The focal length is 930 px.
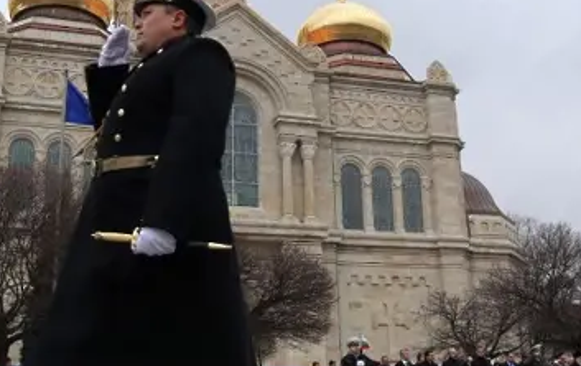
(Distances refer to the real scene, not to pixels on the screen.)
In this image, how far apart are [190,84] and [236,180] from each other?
3523 cm

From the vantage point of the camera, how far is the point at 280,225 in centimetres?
3764

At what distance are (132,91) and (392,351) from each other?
36.3m

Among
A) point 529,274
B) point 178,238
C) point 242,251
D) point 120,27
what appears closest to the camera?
point 178,238

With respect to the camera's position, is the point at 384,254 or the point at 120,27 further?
the point at 384,254

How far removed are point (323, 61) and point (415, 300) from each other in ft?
38.0

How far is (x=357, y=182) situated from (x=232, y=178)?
6.28 metres

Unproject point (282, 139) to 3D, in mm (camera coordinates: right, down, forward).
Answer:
(-355, -1877, 39771)

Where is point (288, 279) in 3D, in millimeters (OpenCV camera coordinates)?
(-54, 3059, 29680)

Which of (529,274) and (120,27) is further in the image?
(529,274)

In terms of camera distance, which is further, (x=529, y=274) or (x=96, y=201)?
(x=529, y=274)

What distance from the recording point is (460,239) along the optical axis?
41.2m

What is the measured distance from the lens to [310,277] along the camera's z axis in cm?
3040

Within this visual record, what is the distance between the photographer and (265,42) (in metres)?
41.2

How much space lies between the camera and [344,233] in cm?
3986

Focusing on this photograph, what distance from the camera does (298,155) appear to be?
40017 millimetres

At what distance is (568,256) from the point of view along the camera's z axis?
39.5 metres

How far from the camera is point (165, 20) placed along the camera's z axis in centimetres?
380

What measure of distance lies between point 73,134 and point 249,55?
8.61m

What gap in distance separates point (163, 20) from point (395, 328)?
1446 inches

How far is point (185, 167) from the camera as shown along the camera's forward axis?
3.27 m

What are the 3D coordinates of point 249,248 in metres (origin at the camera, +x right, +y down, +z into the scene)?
(-1.53, 2.41, 34.65)

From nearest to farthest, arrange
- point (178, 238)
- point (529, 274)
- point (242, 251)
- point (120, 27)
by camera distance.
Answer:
point (178, 238) → point (120, 27) → point (242, 251) → point (529, 274)
